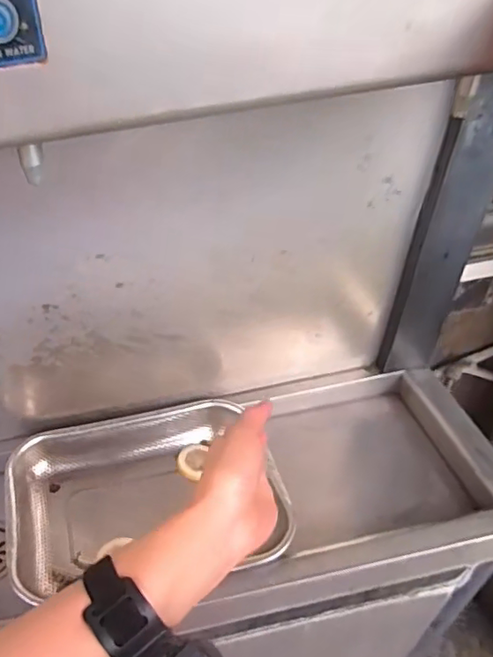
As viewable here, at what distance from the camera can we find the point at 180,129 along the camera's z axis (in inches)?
19.24

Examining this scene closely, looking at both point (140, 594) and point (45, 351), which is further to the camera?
point (45, 351)

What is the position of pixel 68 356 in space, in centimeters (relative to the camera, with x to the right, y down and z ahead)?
(-19.5, 3.0, 59.0)

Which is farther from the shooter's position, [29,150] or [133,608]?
[29,150]

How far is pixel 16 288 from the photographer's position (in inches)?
20.63

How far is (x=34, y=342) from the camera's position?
558mm

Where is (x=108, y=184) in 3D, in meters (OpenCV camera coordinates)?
(-0.124, -0.125, 0.495)

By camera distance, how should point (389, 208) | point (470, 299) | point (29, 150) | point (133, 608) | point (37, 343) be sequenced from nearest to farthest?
1. point (133, 608)
2. point (29, 150)
3. point (37, 343)
4. point (389, 208)
5. point (470, 299)

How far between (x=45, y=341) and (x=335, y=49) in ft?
1.479

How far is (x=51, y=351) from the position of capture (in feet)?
1.883

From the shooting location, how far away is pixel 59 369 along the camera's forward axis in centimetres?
59.3

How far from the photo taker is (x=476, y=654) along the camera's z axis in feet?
4.668

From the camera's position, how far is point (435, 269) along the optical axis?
26.15 inches

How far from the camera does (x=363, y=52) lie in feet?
2.225

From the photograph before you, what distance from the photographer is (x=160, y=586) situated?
0.320 meters

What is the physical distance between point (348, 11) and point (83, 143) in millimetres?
355

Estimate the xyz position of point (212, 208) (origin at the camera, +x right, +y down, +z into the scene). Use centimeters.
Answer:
(-3.6, -10.9, 53.5)

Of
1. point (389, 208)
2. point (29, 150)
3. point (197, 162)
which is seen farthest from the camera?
point (389, 208)

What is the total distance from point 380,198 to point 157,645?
1.500 feet

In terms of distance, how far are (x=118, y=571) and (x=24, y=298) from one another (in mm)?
308

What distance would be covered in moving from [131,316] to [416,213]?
0.309 m

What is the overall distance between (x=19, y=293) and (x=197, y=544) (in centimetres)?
31.9

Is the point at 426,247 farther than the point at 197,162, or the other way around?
the point at 426,247
